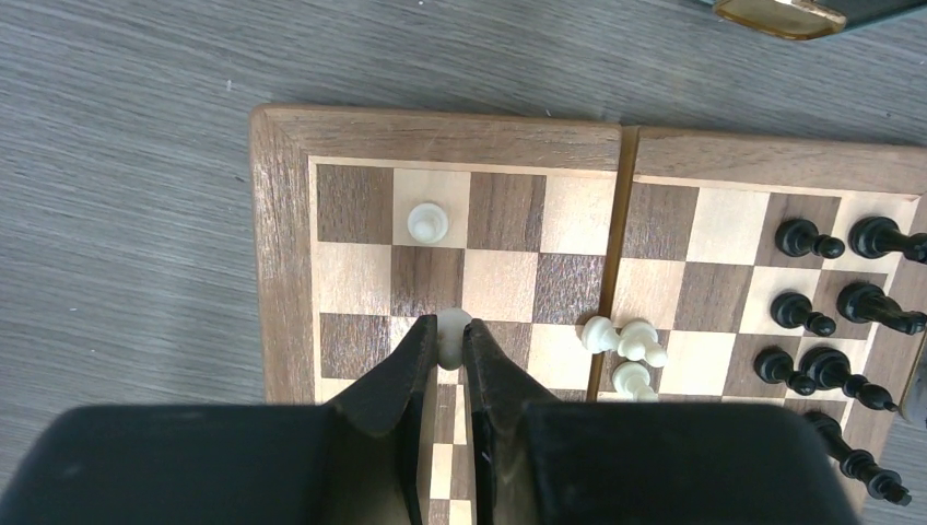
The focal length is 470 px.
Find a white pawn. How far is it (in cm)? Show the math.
Position in the image: (632, 376)
Opposite edges: (612, 381), (649, 381)
Span in the image = 649 - 612 = 37 px
Real span: about 1.5 cm
Depth = focal length * real span / span in the image = 470 * 1.5 / 37 = 19.1 cm
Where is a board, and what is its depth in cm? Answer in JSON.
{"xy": [615, 219], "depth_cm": 19.4}
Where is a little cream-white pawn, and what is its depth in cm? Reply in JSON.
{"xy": [635, 345], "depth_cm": 19.7}
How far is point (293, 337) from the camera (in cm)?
20.2
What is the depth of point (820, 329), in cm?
18.2
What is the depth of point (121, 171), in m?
0.21
